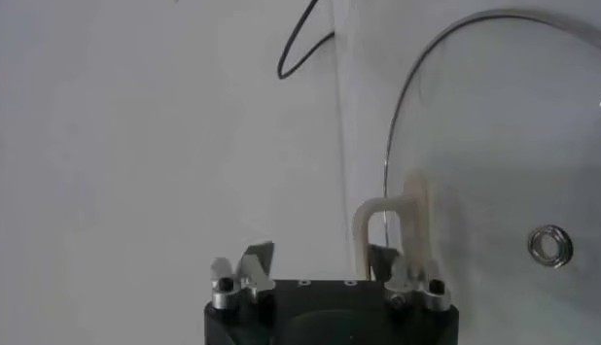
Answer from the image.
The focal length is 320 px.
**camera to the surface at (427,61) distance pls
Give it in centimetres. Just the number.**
22.9

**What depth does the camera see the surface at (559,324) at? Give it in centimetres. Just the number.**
13.1

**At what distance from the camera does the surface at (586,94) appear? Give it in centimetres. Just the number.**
11.6

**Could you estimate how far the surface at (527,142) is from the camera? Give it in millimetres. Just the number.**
143

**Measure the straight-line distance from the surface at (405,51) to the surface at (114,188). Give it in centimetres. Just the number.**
54.1

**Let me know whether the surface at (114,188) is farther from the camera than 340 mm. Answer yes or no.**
Yes

